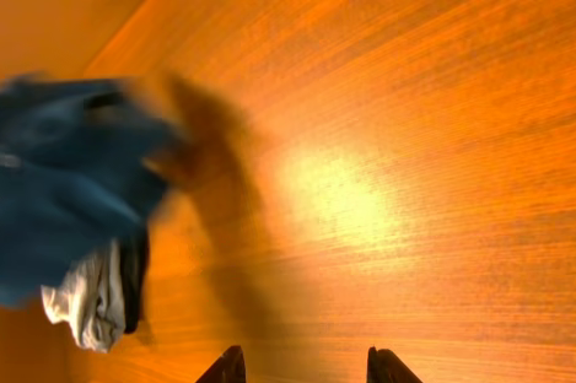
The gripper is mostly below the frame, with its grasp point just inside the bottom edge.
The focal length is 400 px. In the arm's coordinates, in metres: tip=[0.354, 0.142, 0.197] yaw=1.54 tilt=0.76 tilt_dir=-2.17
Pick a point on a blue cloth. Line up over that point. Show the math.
Blue cloth: pixel (37, 151)
Going straight down, the gripper lands at: (518, 262)
Offset right in the picture ≈ -0.368 m
Offset up in the picture ≈ 0.082 m
Picture right, in the arm's axes = (cos(yaw), sin(yaw)) = (cos(1.54), sin(1.54)) = (0.031, 1.000)
Picture up, in the arm's axes = (-sin(yaw), cos(yaw)) = (-1.000, 0.031)
Move = offset right × picture right + offset up × picture up = -0.368 × (0.031, 1.000) + 0.082 × (-1.000, 0.031) = (-0.093, -0.365) m
Goal = tip + move = (0.354, 0.142) + (-0.093, -0.365) = (0.261, -0.223) m
Length of the move = √((-0.093)² + (-0.365)²) = 0.377 m
Lined up to begin with (within 0.02 m)? 0.377 ≥ 0.02, so no
